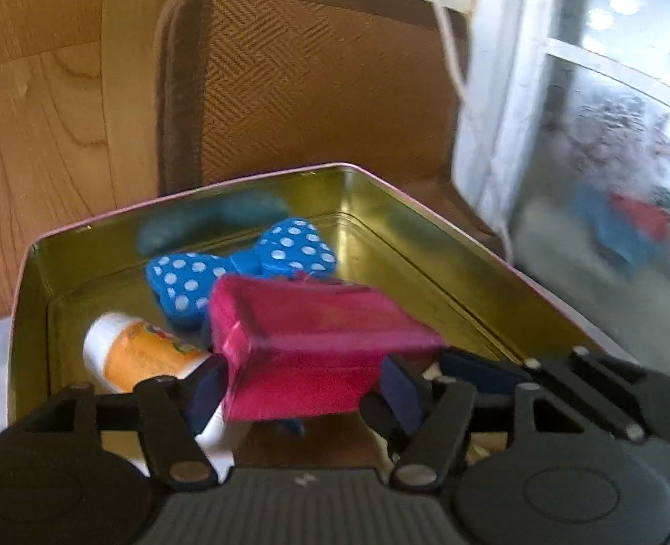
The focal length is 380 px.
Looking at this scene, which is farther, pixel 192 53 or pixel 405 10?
pixel 405 10

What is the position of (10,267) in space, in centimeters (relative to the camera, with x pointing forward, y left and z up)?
(24.2, 27.5, 0.4)

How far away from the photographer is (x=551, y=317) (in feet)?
0.75

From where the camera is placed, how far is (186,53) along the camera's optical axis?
0.23 meters

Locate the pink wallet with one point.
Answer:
[312,348]

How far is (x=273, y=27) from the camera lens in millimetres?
253

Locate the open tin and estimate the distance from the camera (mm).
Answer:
(419,209), 315 mm

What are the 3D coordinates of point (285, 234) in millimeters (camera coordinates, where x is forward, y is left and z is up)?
(347, 45, 35)

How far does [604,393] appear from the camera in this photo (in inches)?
5.18

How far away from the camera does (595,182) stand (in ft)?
1.31

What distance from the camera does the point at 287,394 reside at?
0.486 ft

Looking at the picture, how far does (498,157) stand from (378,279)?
11.31 inches

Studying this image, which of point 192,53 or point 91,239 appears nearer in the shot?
point 192,53

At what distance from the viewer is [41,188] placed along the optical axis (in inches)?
9.07

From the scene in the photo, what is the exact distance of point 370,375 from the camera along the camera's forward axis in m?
0.16

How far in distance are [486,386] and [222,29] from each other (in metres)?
0.28

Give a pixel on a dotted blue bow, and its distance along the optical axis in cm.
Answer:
(189, 281), 28.5 cm

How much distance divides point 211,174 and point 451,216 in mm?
295

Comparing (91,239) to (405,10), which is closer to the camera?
(91,239)

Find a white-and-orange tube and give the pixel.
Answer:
(138,353)

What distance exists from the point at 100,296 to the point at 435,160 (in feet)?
1.35
